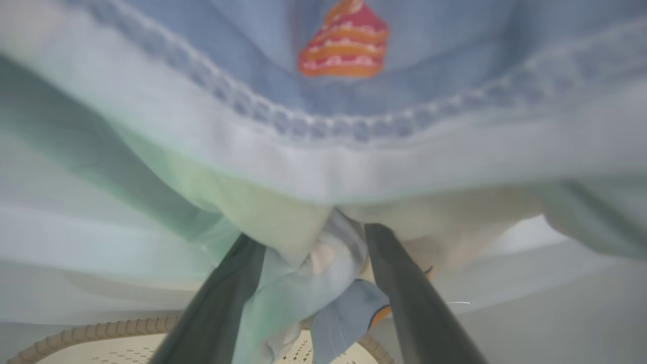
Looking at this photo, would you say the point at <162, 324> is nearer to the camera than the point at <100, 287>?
No.
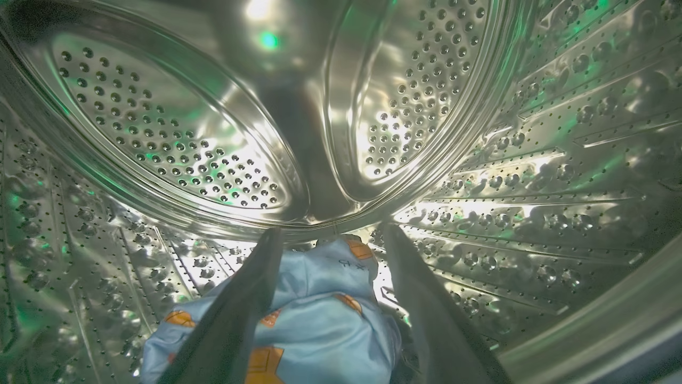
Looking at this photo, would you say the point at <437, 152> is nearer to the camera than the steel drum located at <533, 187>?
No.
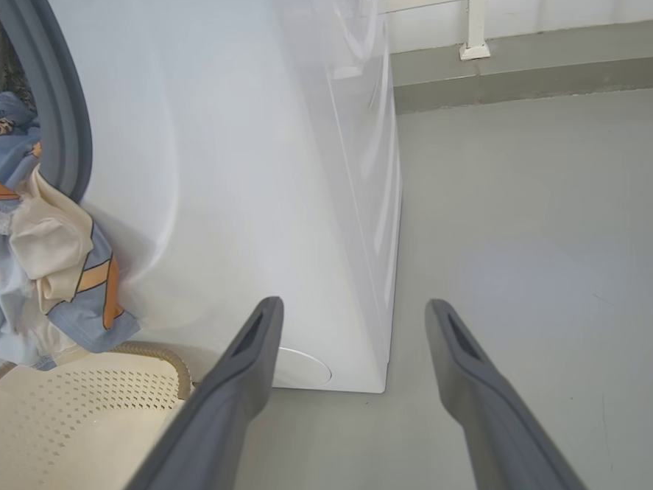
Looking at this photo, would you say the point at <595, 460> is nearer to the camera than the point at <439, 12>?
Yes.
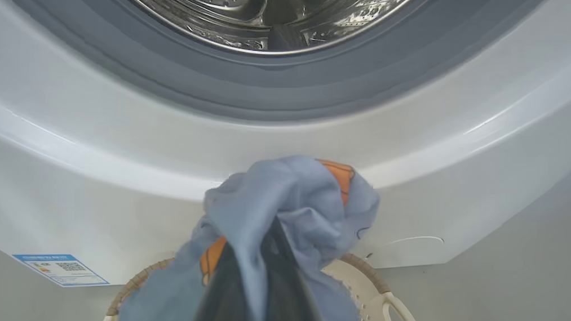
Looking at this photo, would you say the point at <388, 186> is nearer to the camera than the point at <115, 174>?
No.
